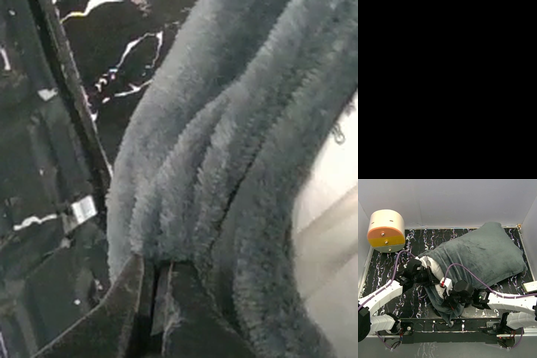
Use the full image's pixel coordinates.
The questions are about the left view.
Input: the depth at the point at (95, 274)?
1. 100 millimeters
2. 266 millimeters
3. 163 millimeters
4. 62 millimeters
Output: 2
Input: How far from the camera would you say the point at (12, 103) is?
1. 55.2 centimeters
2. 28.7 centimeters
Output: 2
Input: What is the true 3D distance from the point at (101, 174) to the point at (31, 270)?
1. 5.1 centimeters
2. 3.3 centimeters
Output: 1
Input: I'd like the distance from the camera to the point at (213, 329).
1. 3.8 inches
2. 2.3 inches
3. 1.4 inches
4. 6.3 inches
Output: 1
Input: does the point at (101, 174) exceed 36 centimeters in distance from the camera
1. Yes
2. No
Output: 2
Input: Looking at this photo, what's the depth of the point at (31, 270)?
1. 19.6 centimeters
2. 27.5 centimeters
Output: 2
